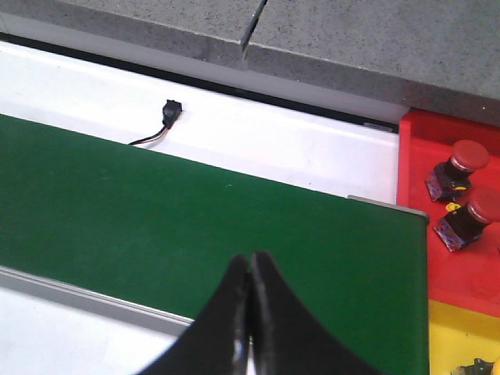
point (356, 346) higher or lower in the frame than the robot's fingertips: lower
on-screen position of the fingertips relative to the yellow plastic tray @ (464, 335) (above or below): above
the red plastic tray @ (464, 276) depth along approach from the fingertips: 0.231 m
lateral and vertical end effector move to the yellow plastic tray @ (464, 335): right by 0.198 m; down by 0.190 m
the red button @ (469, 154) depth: 0.395 m
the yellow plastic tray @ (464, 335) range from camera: 0.357 m
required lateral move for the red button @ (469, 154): right
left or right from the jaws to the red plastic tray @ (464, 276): right
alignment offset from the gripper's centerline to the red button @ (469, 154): right by 0.226 m; down by 0.044 m
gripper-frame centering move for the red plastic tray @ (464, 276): right by 0.218 m; down by 0.160 m
